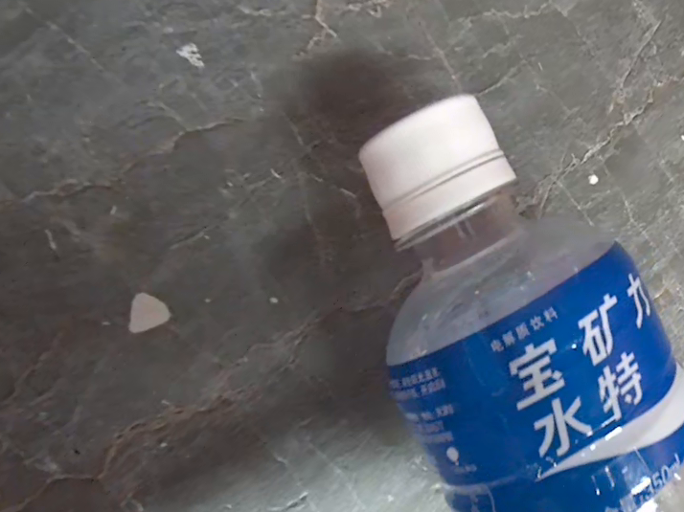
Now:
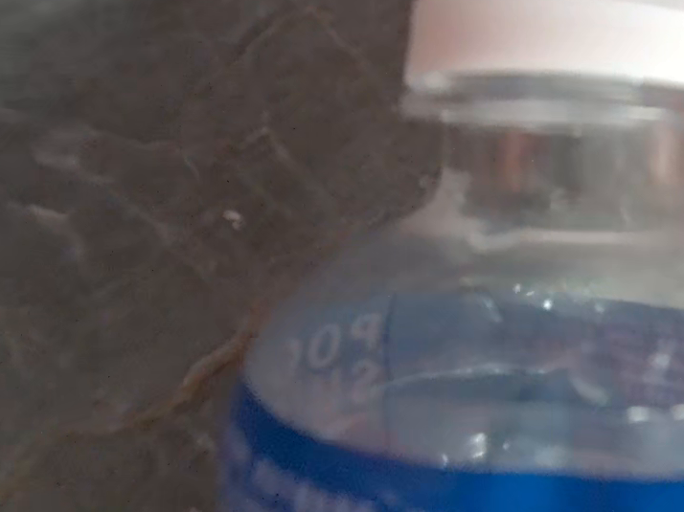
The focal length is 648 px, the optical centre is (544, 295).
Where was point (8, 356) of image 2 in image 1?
[318, 262]
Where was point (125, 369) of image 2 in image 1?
[369, 278]
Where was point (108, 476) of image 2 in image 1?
[352, 335]
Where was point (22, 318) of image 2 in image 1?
[328, 243]
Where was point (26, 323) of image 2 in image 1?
[329, 247]
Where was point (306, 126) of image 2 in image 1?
hidden
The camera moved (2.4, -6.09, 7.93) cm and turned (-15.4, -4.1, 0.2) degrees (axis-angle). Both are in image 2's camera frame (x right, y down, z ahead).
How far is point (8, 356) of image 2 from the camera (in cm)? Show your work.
Same point in image 1: (318, 262)
Lens distortion: small
Corrected for the turn = (318, 262) rotated by (15.4, 4.1, -0.2) degrees = (359, 84)
Disparity in x = 359 - 8 = 351 px
Pixels from centre = 359 - 544 = -185 px
Depth = (focal length · move right - pixels from centre · move ahead) / disparity = (648 · 2.4 - (-185) · 7.93) / 351 = (1555.2 - (-1467.05)) / 351 = 3022.25 / 351 = 8.6 cm
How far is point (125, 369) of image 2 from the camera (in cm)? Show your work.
Same point in image 1: (369, 278)
Lens distortion: small
Corrected for the turn = (369, 278) rotated by (15.4, 4.1, -0.2) degrees = (411, 100)
Disparity in x = 411 - 125 = 286 px
Pixels from centre = 411 - 544 = -133 px
Depth = (focal length · move right - pixels from centre · move ahead) / disparity = (648 · 2.4 - (-133) · 7.93) / 286 = (1555.2 - (-1054.69)) / 286 = 2609.89 / 286 = 9.1 cm
